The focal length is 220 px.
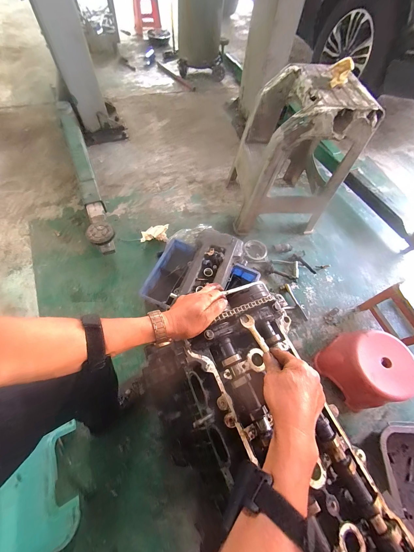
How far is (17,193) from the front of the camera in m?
1.236

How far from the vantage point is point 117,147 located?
1.452 m

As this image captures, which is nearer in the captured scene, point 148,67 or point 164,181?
point 164,181

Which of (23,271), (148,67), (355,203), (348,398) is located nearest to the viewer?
(348,398)

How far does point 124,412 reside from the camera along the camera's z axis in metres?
0.751

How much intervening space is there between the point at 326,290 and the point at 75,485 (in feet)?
3.887

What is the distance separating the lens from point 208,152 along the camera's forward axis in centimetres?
148.4

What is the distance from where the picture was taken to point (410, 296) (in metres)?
1.062

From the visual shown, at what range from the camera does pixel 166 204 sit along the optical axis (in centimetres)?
124.6

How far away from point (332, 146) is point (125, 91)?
5.676 feet

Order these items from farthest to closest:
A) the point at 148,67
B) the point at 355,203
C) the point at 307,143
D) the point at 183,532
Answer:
the point at 148,67 > the point at 355,203 > the point at 307,143 > the point at 183,532

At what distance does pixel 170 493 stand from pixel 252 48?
2.300 m

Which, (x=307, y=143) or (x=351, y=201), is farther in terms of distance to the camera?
(x=351, y=201)

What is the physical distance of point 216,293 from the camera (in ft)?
1.333

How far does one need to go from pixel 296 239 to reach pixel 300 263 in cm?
14.3

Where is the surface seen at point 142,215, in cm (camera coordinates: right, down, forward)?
(-35.7, -33.4, 121.7)

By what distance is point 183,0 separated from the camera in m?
1.731

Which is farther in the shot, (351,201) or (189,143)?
(189,143)

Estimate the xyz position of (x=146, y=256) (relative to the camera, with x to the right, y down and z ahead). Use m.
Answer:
(-0.289, -0.091, 1.050)

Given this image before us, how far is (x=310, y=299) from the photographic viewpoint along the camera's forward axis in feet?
3.411

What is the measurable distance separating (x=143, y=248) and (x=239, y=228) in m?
0.511

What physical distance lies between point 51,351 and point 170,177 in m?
1.298

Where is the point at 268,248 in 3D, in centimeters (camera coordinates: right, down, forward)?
(31.6, -14.0, 113.7)
